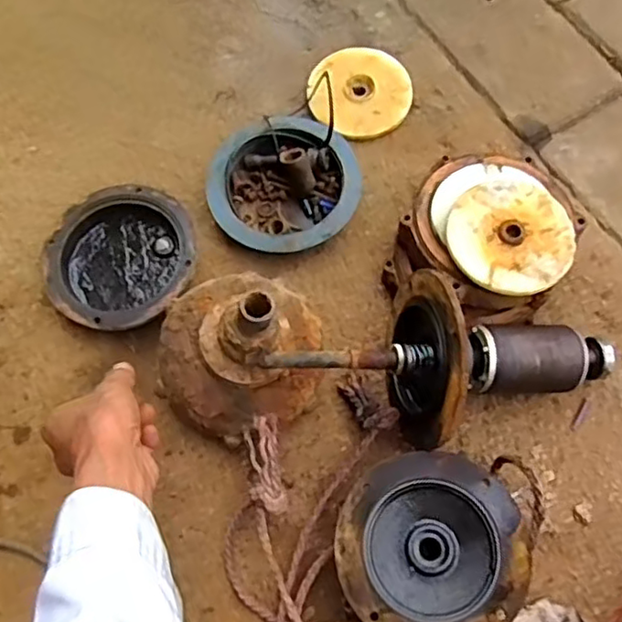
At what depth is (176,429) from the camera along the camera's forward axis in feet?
1.930

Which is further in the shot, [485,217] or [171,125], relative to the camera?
[171,125]

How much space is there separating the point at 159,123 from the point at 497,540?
0.546 metres

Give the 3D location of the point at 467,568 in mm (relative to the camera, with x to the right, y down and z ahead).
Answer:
(124, 203, 496)

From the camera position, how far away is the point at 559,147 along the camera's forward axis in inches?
26.35

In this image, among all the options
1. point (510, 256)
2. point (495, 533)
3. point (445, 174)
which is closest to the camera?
point (495, 533)

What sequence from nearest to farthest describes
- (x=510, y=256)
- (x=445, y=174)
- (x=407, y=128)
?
(x=510, y=256)
(x=445, y=174)
(x=407, y=128)

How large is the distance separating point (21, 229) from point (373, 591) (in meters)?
0.502

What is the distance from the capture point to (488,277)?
1.730 feet

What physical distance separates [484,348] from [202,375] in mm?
236

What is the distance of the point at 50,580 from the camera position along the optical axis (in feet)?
1.091

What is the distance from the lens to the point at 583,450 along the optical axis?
561mm

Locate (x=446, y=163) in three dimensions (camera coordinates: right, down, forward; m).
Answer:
(0.129, -0.140, 0.597)

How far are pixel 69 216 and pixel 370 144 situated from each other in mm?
321

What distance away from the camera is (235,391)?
0.538 metres

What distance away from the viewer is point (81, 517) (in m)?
0.369

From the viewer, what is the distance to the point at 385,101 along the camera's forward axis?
687 millimetres

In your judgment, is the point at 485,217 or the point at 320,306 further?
the point at 320,306

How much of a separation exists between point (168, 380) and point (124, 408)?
0.321 ft

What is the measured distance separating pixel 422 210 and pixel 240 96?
27.3 cm

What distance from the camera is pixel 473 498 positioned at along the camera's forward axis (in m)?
0.497

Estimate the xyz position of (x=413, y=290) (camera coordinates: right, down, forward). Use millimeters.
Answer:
(88, -18, 538)
